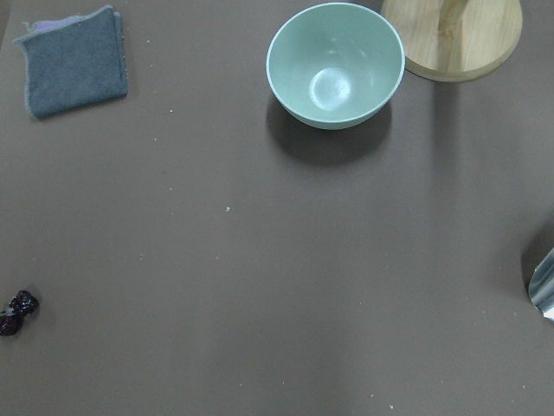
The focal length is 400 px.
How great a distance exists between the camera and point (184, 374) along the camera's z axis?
0.394 metres

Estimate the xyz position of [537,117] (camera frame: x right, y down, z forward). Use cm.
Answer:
(26.6, -9.2, 40.9)

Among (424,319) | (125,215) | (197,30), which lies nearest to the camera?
(424,319)

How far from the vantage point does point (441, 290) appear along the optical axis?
383mm

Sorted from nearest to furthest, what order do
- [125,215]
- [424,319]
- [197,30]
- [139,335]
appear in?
[424,319], [139,335], [125,215], [197,30]

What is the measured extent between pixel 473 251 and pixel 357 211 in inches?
4.63

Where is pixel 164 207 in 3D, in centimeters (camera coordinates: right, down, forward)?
(-12.4, 0.1, 43.8)

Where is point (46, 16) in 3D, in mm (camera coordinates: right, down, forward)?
(-303, -248, 521)

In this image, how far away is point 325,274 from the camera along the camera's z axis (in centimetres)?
40.0

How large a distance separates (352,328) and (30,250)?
36.0cm

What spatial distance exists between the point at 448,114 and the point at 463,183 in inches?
2.99

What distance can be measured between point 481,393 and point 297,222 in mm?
229

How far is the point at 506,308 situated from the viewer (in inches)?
14.63

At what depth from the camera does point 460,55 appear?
0.424 metres

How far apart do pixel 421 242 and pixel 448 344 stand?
97 mm

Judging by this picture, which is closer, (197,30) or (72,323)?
(72,323)

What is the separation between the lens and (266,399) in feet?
1.245

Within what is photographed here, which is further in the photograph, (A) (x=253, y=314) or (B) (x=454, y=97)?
(B) (x=454, y=97)

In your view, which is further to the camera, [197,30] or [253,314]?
[197,30]

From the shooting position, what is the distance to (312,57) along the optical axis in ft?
1.424

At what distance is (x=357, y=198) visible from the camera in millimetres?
414

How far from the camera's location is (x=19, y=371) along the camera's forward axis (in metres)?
0.416

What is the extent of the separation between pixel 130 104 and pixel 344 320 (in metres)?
0.344
